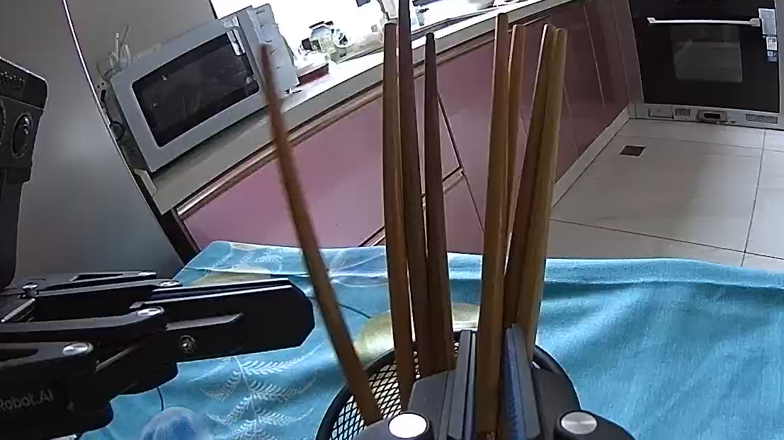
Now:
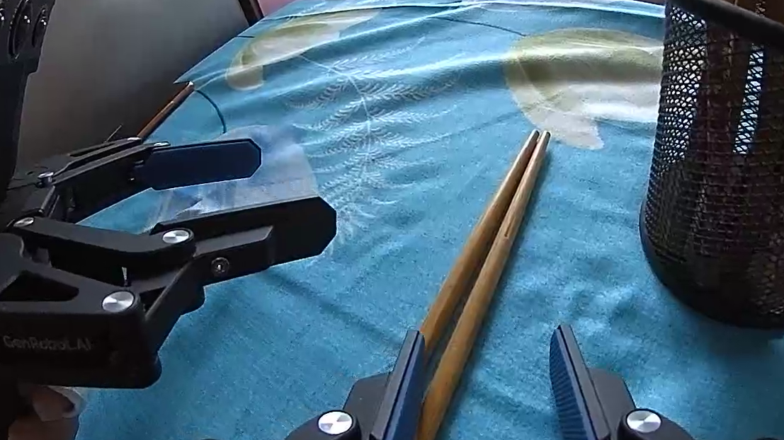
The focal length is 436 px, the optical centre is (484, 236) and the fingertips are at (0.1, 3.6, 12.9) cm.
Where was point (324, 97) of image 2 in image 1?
[227, 388]
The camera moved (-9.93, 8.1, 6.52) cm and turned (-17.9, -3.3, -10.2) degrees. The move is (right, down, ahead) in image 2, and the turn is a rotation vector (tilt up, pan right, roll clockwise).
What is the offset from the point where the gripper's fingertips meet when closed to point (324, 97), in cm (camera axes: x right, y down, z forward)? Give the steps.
Match in image 1: (227, 388)
Lens distortion: too large to triangulate
Estimated depth ≈ 26.3 cm
Right of the camera ≈ -10.5 cm
Down from the camera ≈ -9.2 cm
Offset = (right, down, depth) - fingertips = (-10.5, -9.2, 26.3) - (0.1, 3.6, 12.9) = (-10.6, -12.8, 13.4) cm
Between the fingers? no
